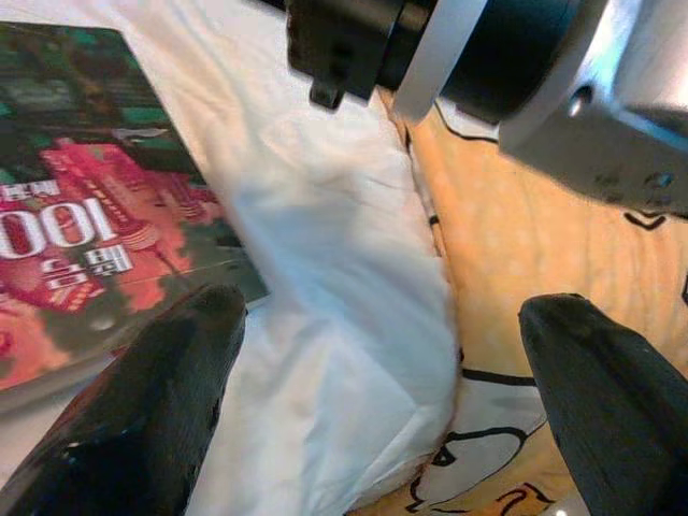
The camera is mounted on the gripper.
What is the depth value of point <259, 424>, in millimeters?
About 208 millimeters from the camera.
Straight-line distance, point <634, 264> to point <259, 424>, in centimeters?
About 33.2 centimeters apart.
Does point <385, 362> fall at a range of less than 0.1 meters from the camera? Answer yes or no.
no
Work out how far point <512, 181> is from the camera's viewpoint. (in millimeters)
339 millimeters or so.
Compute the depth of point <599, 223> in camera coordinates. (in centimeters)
That's 36.1 centimeters.
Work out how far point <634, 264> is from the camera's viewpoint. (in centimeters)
36.5 centimeters from the camera.
